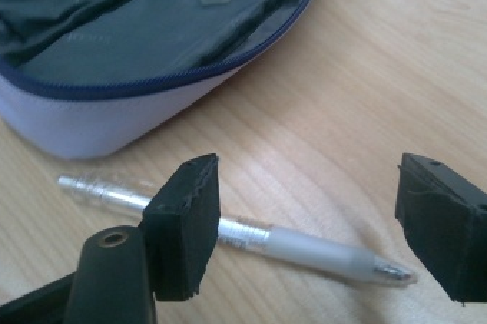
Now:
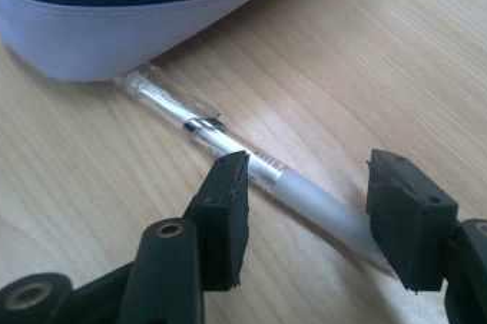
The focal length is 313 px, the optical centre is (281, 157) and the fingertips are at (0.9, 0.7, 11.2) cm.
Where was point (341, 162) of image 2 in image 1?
[324, 208]
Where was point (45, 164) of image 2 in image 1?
[43, 232]
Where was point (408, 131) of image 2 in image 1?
[383, 172]
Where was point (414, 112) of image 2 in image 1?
[387, 154]
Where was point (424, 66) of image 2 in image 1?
[393, 109]
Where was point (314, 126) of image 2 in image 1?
[296, 175]
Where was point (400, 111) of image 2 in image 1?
[374, 154]
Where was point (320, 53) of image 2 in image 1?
[297, 104]
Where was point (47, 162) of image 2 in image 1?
[46, 230]
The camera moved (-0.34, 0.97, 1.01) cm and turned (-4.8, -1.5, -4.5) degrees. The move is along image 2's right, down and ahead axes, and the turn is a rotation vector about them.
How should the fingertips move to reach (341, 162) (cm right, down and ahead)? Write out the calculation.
In image 1: (324, 208)
Lens distortion: small
Without the rotation = (324, 208) rotated by (4.8, 1.5, 4.5) degrees = (329, 185)
Shift in y = 185 − 162 = 23 px
Pixels from centre = 185 − 157 = 28 px
Depth = (focal length × move down − pixels from centre × move ahead) / shift = (313 × 0.97 − 28 × 1.01) / 23 = (303.61 − 28.28) / 23 = 275.33 / 23 = 12.0 cm
Right of the camera = (x − centre x) × depth / focal length = (341 − 281) × 12.0 / 313 = 2.3 cm
Down from the camera = (y − centre y) × depth / focal length = (162 − 157) × 12.0 / 313 = 0.2 cm
Offset = (right, down, depth) − fingertips = (2.3, 0.2, 12.0) − (0.9, 0.7, 11.2) = (1.4, -0.5, 0.8) cm
Between the fingers? maybe
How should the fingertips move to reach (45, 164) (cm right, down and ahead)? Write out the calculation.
In image 1: (43, 232)
Lens distortion: small
Without the rotation = (43, 232) rotated by (4.8, 1.5, 4.5) degrees = (55, 186)
Shift in y = 186 − 164 = 22 px
Pixels from centre = 186 − 157 = 29 px
Depth = (focal length × move down − pixels from centre × move ahead) / shift = (313 × 0.97 − 29 × 1.01) / 22 = (303.61 − 29.29) / 22 = 274.32 / 22 = 12.5 cm
Right of the camera ≈ -9.6 cm
Down from the camera ≈ 0.3 cm
Offset = (right, down, depth) − fingertips = (-9.6, 0.3, 12.5) − (0.9, 0.7, 11.2) = (-10.5, -0.4, 1.3) cm
Between the fingers? no
